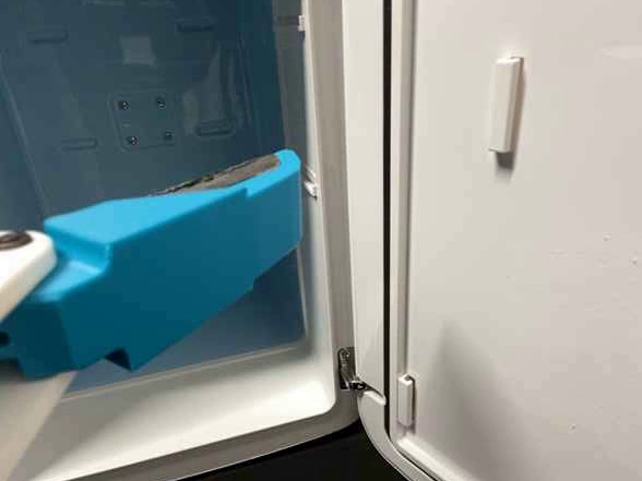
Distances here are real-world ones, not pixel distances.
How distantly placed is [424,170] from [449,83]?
40 millimetres

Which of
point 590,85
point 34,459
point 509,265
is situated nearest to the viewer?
point 590,85

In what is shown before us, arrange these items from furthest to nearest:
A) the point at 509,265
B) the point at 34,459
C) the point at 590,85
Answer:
the point at 34,459
the point at 509,265
the point at 590,85

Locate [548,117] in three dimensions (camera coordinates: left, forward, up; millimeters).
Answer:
(-80, 169, 44)

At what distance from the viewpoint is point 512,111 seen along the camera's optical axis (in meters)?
0.178

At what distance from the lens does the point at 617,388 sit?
18.1cm

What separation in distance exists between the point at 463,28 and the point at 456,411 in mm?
187

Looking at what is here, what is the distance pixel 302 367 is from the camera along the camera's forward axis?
0.367 meters

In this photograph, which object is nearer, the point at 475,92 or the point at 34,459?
the point at 475,92

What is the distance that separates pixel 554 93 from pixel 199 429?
28.9cm

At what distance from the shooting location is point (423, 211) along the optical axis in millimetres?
228

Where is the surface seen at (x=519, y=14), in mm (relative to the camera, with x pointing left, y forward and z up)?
(-69, 166, 78)

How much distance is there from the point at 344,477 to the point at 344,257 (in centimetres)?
16.2

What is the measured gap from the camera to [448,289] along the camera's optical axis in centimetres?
23.2

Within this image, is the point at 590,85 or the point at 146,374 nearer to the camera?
the point at 590,85

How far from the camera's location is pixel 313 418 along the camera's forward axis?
331 millimetres

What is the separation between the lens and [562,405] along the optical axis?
0.202 meters

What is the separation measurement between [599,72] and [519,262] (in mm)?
77

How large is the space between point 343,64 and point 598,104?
0.124 meters

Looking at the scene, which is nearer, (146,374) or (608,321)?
(608,321)

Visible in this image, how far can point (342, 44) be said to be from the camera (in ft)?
0.772

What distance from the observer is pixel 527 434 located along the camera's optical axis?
222 millimetres

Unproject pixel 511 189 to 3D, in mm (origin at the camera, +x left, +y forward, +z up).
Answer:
(-75, 189, 20)
